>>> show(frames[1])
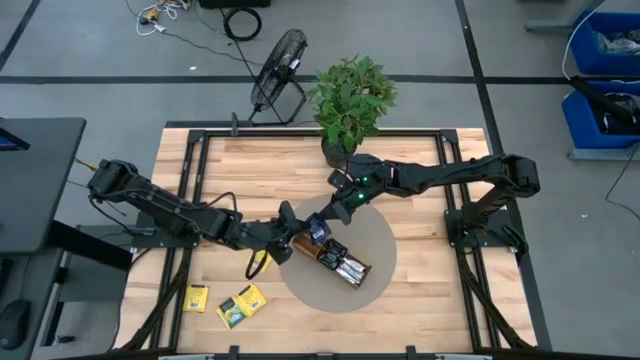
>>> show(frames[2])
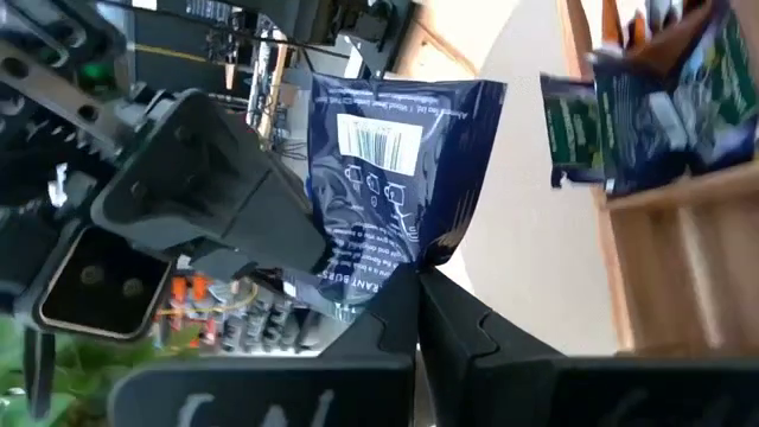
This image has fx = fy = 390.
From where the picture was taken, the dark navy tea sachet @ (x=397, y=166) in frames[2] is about 3.9 inches away.
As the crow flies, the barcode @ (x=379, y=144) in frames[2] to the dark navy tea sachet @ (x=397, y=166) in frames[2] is 0.3 inches.
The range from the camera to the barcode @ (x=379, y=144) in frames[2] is 3.9 inches.
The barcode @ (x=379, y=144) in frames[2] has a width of 0.4 inches.
